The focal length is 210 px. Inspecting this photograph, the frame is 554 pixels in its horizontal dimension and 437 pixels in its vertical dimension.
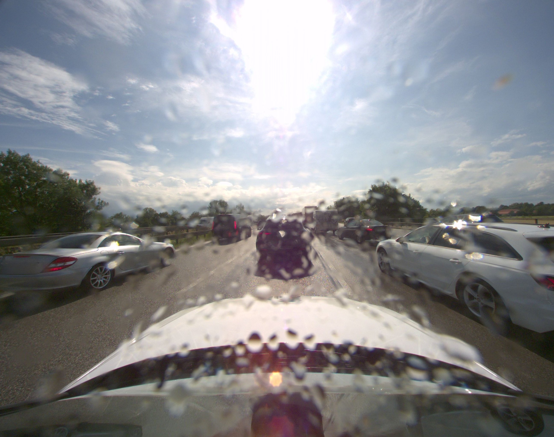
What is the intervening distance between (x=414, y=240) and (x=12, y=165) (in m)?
37.9

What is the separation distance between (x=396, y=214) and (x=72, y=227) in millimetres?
53061

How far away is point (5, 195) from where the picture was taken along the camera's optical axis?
2236 centimetres

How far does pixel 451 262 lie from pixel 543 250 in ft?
3.64

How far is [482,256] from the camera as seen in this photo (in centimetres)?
299

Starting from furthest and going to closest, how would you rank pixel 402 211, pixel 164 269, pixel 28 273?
1. pixel 402 211
2. pixel 164 269
3. pixel 28 273

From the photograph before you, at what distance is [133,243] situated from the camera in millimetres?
5663

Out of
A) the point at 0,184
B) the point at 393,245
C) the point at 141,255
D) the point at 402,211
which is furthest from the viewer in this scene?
the point at 402,211

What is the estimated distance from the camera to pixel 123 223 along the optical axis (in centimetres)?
6965

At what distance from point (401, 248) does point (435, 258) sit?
108cm

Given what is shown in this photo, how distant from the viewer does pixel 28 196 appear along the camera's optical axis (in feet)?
78.6

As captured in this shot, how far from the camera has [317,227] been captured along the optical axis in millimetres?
19986

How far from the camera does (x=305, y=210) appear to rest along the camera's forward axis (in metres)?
43.2

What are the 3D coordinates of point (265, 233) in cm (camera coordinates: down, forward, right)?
(51, 656, -49)

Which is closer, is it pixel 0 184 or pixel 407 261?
pixel 407 261

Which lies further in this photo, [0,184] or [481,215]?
[0,184]

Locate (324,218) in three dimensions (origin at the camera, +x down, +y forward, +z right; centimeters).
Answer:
(10, 2007, 419)

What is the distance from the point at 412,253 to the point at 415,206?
44.0 meters

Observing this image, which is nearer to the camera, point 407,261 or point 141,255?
point 407,261

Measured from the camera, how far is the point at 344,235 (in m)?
14.4

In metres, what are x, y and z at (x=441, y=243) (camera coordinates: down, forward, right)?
(0.48, 3.80, 2.94)

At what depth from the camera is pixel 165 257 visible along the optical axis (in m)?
6.87

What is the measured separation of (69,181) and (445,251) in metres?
37.9
